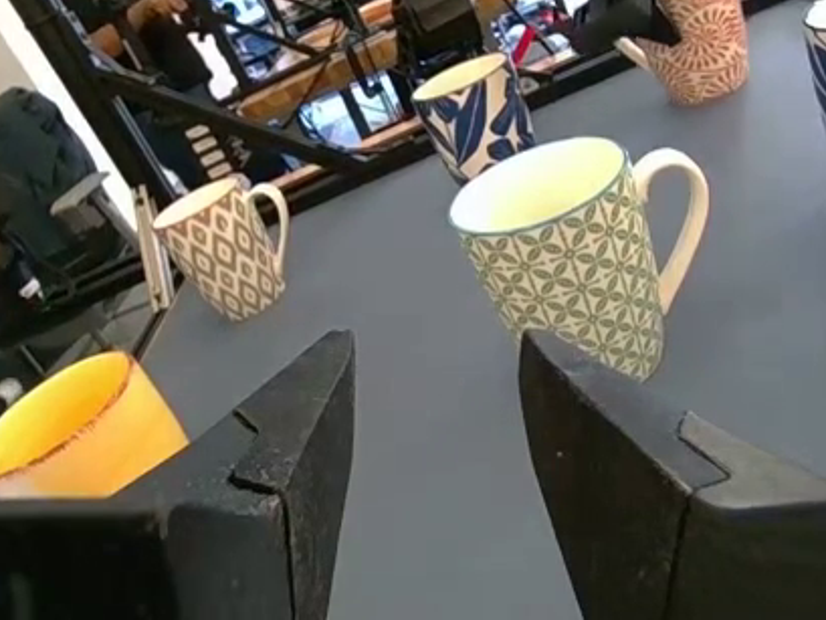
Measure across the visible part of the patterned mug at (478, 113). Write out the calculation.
True size ≈ 7.7 cm
Edges: (432, 137), (519, 94)
Size in pixels = sqrt((519 - 432)^2 + (137 - 94)^2) = 97 px
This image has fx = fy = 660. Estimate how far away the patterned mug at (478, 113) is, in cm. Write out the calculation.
Distance = focal length * true size / size in pixels = 660 * 7.7 / 97 = 52.4 cm
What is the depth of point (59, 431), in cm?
33.8
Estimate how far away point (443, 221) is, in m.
0.560
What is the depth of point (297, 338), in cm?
49.3
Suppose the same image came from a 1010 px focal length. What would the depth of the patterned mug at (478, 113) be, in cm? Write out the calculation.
Distance = focal length * true size / size in pixels = 1010 * 7.7 / 97 = 80.2 cm
